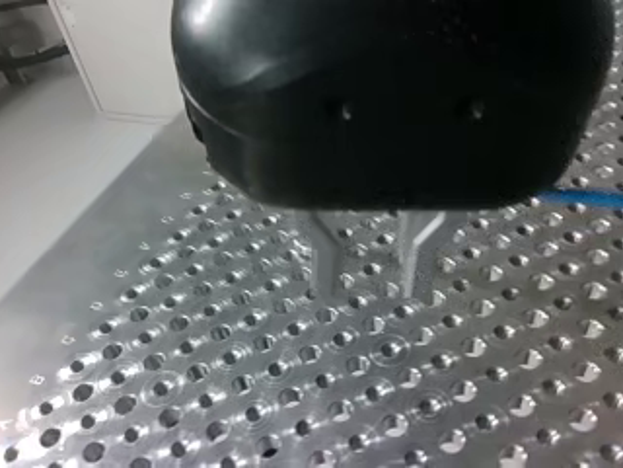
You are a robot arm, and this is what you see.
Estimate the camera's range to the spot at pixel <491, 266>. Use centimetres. ~25.5 cm
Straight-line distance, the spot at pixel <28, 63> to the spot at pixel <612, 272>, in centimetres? ~203.2 cm
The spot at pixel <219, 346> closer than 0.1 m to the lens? no
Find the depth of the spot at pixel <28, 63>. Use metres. ~1.913 m
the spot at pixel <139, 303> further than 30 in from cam no
